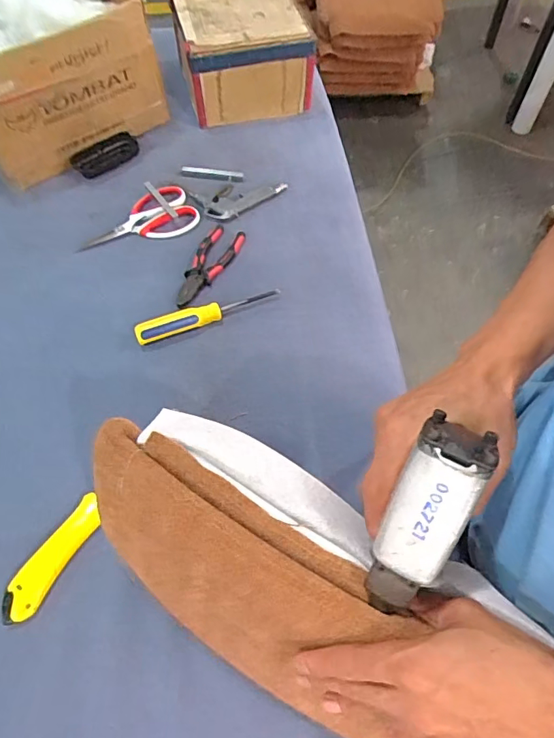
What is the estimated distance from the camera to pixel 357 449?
22.33 inches

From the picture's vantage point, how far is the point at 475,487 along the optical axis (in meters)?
0.255

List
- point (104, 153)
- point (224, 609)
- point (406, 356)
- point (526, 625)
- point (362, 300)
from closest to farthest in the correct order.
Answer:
point (526, 625)
point (224, 609)
point (362, 300)
point (104, 153)
point (406, 356)

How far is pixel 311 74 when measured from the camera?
0.853 m

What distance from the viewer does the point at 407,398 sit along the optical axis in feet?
1.073

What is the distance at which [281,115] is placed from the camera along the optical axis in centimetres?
88.8

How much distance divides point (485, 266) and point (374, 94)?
34.01 inches

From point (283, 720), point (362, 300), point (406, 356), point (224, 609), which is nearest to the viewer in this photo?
point (224, 609)

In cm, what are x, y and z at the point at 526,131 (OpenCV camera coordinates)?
(101.9, -97.1, 196.8)

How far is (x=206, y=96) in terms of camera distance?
32.49 inches

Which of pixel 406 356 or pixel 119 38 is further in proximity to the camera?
pixel 406 356

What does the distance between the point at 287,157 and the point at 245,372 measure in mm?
424

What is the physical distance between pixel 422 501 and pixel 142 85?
0.817 metres

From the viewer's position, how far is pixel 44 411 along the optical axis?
23.40 inches

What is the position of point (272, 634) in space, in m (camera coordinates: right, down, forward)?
(-0.003, 0.194, 0.352)

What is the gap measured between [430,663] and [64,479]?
44.0cm

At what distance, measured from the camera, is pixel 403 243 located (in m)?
1.738

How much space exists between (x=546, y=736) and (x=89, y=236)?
77.0 cm

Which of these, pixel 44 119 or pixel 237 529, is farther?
pixel 44 119

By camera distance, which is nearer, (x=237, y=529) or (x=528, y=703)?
(x=528, y=703)

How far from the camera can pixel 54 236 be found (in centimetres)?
75.3

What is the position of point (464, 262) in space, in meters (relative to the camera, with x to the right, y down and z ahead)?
(0.663, -0.377, 1.699)

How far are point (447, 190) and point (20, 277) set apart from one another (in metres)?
1.665
